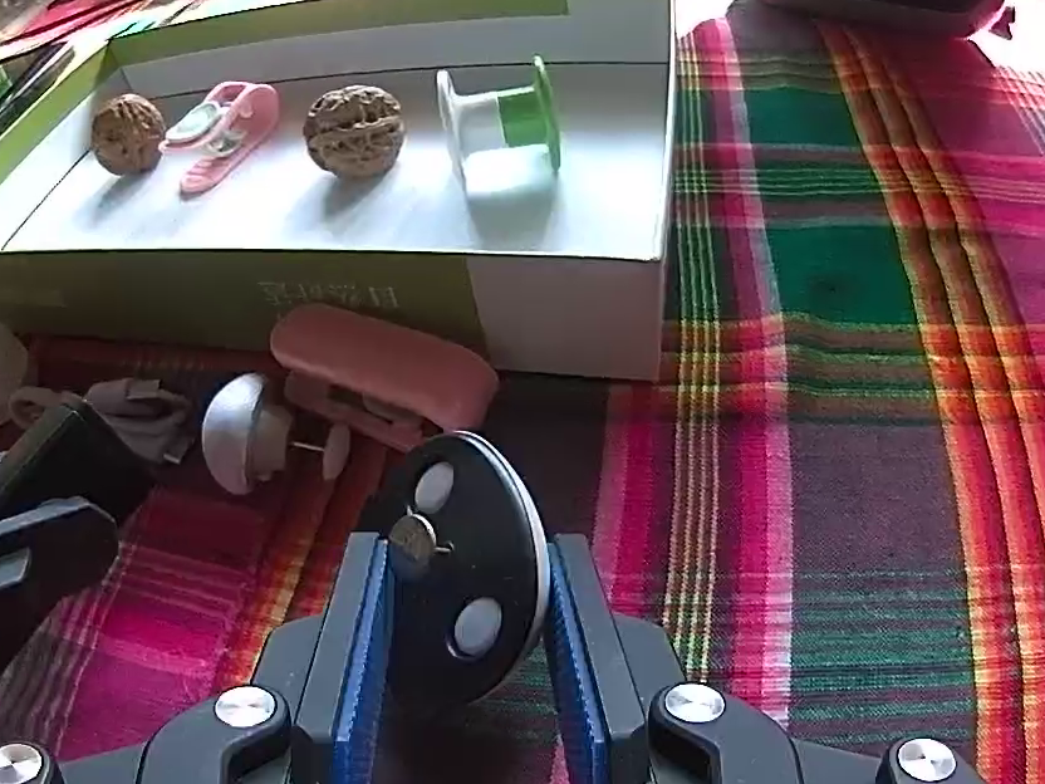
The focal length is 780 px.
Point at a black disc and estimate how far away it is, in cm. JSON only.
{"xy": [465, 589], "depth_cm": 11.5}
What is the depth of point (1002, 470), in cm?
13.3
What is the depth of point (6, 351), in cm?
19.5
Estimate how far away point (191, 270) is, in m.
0.17
